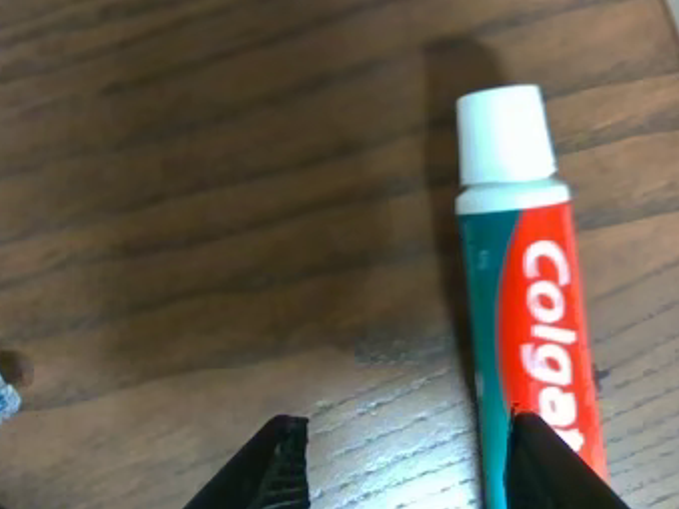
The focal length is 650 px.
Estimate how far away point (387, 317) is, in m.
0.138
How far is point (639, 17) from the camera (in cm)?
14.3
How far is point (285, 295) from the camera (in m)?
0.136
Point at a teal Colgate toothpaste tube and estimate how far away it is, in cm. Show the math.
Position in the image: (513, 199)
Endpoints: (472, 334), (586, 324)
Size in the image = √((586 − 472)² + (334 − 324)²) = 114 px
Real size ≈ 2.1 cm
Depth = focal length × real size / size in the image = 650 × 2.1 / 114 = 12.0 cm
